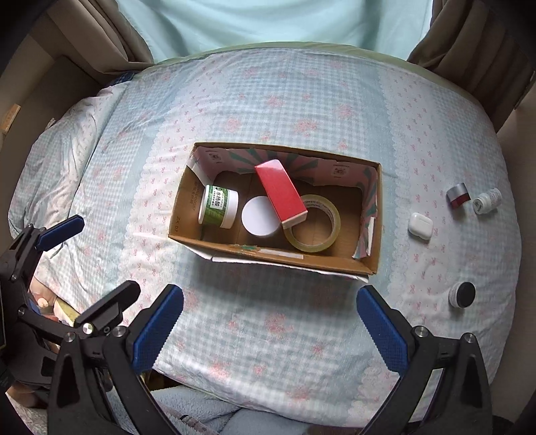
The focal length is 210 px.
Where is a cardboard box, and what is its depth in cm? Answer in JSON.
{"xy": [375, 214], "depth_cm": 27.0}
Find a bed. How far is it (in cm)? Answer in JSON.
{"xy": [268, 100], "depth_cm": 43.7}
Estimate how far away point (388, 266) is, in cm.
33.2
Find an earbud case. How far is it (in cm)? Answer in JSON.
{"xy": [420, 226], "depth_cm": 31.4}
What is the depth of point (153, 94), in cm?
53.4
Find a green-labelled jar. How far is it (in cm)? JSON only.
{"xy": [218, 206], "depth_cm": 32.4}
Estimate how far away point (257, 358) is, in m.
0.331
